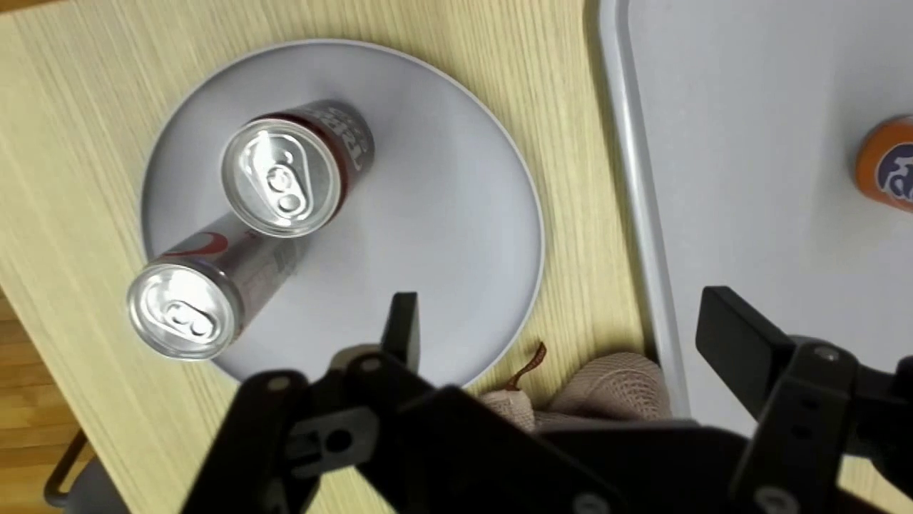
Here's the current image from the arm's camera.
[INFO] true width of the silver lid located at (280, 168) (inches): 2.1
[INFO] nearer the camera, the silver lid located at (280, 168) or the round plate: silver lid
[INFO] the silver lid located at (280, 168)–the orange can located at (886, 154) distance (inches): 13.7
